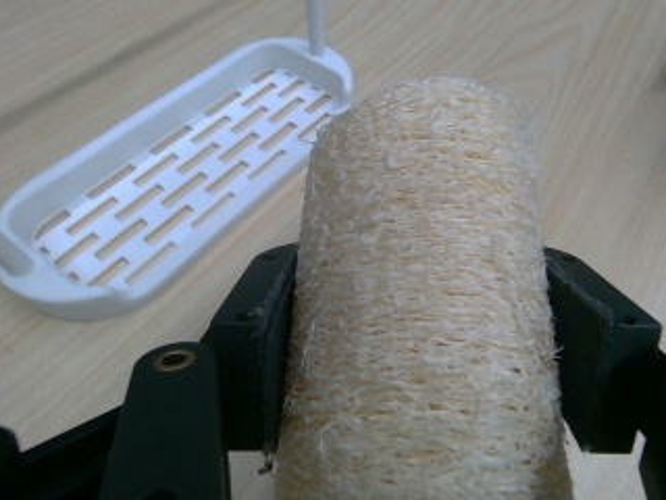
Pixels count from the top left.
Q1. Quick one: depth of the loofah roll near x=421, y=292 in inches?
A1. About 2.3 inches.

Q2. Pick the farther one: the point at x=327, y=96 or the point at x=523, y=457.
A2. The point at x=327, y=96.

Q3. Report the depth value at the point at x=446, y=194. In inches, please.
A3. About 2.5 inches.

